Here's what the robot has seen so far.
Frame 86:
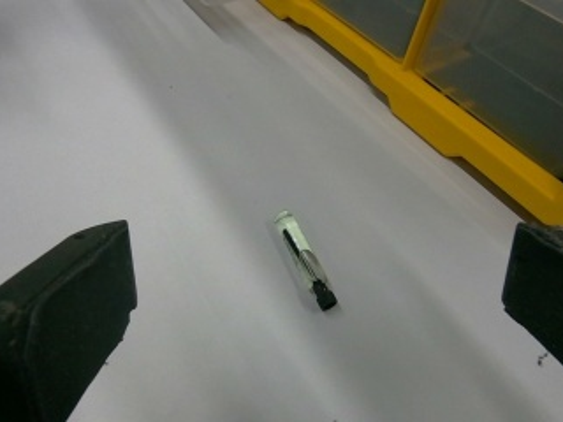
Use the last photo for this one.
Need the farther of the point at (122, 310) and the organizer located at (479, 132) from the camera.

organizer located at (479, 132)

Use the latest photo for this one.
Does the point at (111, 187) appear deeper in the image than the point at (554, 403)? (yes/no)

Yes

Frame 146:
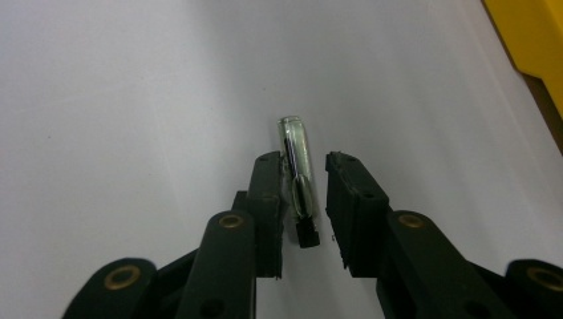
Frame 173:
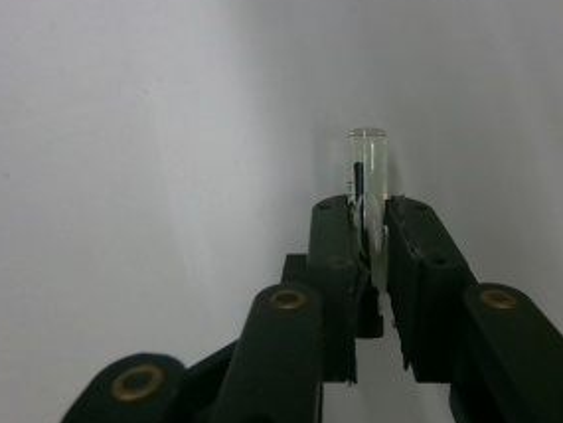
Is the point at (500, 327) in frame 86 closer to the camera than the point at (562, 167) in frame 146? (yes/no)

No

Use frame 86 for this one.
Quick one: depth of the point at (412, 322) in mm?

167

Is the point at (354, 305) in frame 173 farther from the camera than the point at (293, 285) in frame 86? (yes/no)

No

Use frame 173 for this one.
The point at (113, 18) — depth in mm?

134

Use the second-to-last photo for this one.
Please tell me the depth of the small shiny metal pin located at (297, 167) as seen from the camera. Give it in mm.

95

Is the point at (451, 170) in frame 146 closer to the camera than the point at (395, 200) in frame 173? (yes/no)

No

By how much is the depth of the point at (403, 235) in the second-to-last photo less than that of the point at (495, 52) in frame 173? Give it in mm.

63

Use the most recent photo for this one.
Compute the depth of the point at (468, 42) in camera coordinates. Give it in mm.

127

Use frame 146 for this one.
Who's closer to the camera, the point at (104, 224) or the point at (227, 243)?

point at (227, 243)

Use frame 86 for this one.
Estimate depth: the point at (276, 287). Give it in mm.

172

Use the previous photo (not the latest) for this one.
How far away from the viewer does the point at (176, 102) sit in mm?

124

